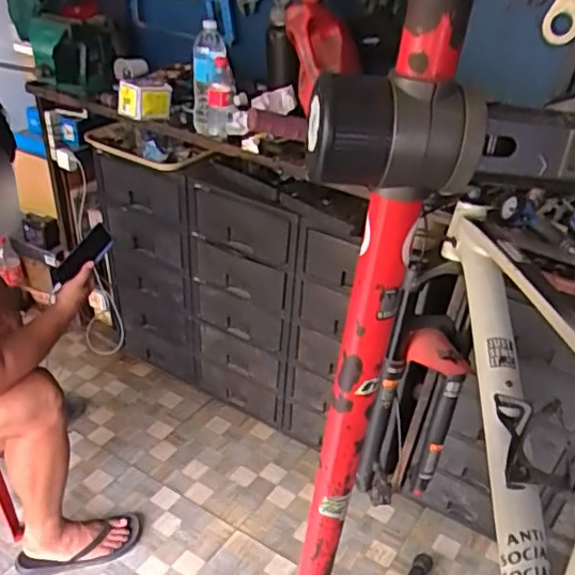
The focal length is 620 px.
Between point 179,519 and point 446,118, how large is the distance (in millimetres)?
1465

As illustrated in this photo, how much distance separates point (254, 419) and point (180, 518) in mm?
449

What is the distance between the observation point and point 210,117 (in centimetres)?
161.3

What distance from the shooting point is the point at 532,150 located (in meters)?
0.440

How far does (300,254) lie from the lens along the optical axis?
5.224 ft

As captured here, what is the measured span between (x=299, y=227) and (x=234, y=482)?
2.453ft

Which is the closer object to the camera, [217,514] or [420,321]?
[420,321]

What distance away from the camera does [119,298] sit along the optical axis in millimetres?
2082

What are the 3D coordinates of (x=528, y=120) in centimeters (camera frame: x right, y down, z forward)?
(15.8, -10.6, 43.8)

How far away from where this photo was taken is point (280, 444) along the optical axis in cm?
189.4

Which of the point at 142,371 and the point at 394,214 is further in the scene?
the point at 142,371

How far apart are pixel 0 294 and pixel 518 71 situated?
4.073 feet

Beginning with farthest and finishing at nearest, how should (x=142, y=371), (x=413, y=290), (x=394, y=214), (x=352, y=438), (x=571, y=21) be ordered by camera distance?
(x=142, y=371), (x=571, y=21), (x=413, y=290), (x=352, y=438), (x=394, y=214)

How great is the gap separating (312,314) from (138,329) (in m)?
0.727

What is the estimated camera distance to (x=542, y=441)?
4.619 ft

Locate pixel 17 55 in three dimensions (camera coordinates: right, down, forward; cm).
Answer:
(-80.1, -67.1, 196.0)

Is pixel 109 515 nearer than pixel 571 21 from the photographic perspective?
No

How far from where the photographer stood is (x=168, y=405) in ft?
6.489

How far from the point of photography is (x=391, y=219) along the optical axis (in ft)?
1.525

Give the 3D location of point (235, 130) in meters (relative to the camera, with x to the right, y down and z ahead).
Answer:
(-0.128, -0.368, 1.593)

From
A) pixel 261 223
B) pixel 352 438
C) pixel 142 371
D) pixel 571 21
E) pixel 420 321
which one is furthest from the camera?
pixel 142 371

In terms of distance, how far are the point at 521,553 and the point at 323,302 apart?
0.984 m

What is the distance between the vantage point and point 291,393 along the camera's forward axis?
1.799 metres
